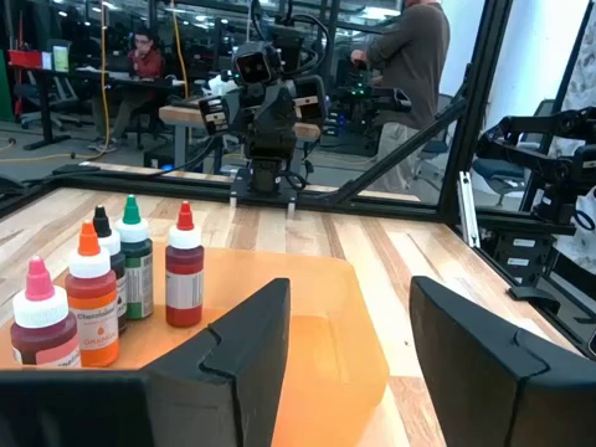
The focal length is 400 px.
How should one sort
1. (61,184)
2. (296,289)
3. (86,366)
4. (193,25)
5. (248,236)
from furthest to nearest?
1. (193,25)
2. (61,184)
3. (248,236)
4. (296,289)
5. (86,366)

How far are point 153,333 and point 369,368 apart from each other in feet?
0.678

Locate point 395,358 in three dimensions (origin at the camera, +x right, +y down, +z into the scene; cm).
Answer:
(9.4, 13.0, 38.3)

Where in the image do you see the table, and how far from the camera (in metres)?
(383, 267), 0.574 metres

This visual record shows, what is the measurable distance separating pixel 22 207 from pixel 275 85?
426 mm

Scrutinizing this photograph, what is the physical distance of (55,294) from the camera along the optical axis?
0.807ft

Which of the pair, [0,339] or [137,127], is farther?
[137,127]

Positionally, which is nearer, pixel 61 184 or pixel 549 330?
pixel 549 330

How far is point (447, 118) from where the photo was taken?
0.720 m

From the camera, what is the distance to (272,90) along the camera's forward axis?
560 millimetres

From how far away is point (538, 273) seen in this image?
833mm

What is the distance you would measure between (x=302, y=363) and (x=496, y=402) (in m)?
0.318

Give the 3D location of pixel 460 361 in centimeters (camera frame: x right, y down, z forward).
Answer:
(3.1, 2.6, 7.4)

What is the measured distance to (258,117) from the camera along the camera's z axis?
55.1 cm

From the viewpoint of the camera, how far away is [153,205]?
2.317ft

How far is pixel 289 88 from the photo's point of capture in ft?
1.837

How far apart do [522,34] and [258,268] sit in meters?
3.865

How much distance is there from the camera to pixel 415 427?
305 millimetres
